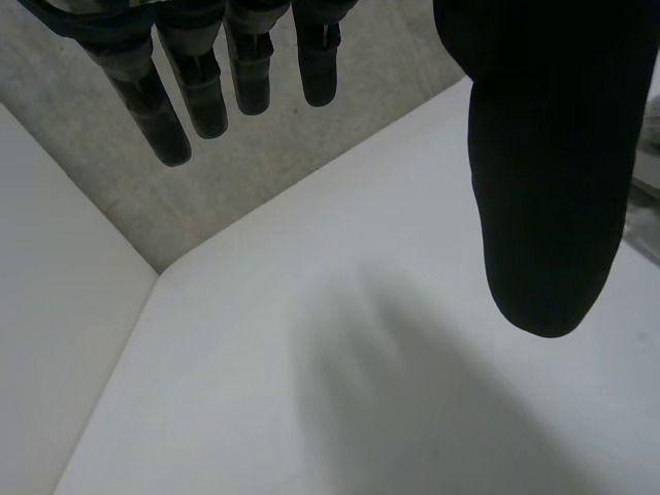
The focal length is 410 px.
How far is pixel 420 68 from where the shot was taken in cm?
71.9

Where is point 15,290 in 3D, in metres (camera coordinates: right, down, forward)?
(-0.477, 0.060, 0.607)

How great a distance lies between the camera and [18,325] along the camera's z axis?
585mm

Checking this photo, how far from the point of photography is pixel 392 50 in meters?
0.693

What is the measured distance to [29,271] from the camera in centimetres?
62.1

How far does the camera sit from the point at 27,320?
0.596 meters

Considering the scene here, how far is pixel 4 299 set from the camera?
59.5cm

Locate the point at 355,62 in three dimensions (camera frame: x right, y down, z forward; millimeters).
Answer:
(41, -319, 681)

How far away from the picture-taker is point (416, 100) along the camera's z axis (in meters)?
0.732

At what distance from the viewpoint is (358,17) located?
65.9 cm

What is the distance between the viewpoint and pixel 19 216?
0.598m

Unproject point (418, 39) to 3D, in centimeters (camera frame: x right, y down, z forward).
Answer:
(15.2, -36.8, 70.1)
